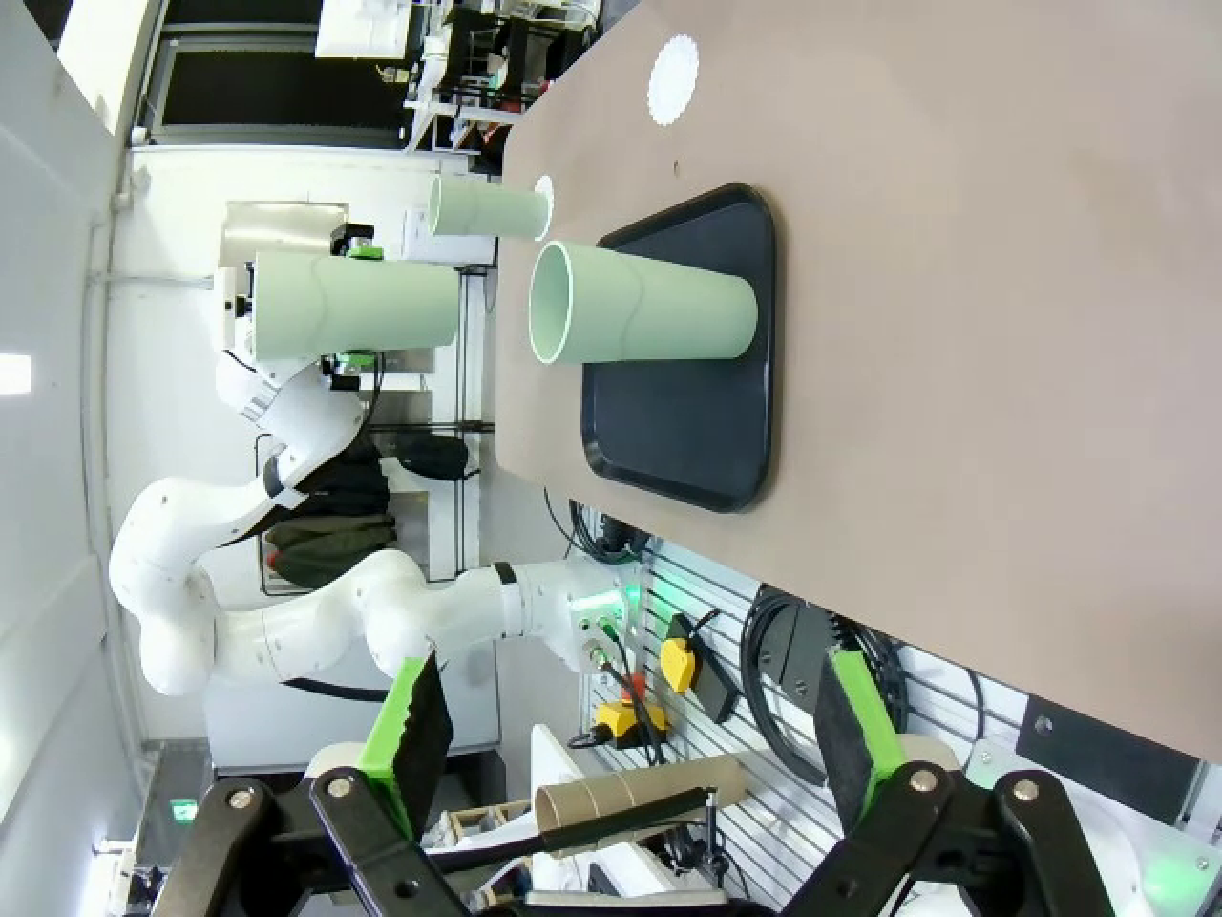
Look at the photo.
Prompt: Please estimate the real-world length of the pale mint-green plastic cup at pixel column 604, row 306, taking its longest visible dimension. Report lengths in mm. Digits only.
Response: 171

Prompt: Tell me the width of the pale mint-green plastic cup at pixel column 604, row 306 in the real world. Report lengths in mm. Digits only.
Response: 73

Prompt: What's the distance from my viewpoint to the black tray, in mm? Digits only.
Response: 638

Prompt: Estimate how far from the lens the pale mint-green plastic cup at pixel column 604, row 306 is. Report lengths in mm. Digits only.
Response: 448

